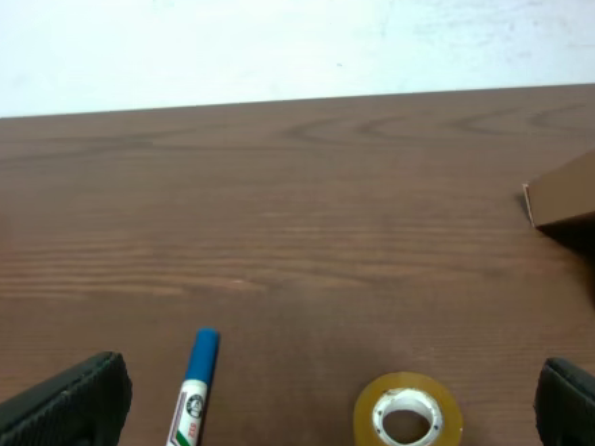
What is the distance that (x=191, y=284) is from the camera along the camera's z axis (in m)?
0.346

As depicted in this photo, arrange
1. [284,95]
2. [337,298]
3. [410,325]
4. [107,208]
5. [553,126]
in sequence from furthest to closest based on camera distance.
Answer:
[284,95]
[553,126]
[107,208]
[337,298]
[410,325]

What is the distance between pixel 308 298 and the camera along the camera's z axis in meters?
0.322

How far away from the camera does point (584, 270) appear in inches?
12.30

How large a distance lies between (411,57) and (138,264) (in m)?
0.416

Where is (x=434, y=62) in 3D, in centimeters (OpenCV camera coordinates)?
(17.9, -20.9, 55.9)

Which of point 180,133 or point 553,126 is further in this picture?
point 180,133

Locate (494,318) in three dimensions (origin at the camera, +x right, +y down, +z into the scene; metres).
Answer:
(0.134, 0.065, 0.288)

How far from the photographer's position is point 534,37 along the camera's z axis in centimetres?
53.2

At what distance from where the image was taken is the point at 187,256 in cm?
37.3

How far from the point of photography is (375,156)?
0.470 metres

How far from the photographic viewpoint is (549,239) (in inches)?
13.47

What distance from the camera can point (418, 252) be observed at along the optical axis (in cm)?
34.8

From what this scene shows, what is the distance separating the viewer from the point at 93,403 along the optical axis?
0.087 meters

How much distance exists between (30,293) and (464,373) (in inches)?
12.89

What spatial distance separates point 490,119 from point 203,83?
14.61 inches

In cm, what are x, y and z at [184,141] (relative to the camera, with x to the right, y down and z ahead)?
(-13.5, -9.9, 54.1)

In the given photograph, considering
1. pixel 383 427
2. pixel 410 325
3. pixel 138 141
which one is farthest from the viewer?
pixel 138 141

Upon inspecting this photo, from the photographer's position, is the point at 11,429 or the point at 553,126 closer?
the point at 11,429

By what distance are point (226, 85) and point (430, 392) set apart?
0.486m

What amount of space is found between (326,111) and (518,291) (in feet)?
1.137

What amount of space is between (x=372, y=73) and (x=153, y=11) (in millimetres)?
281

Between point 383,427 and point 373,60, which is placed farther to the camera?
point 373,60
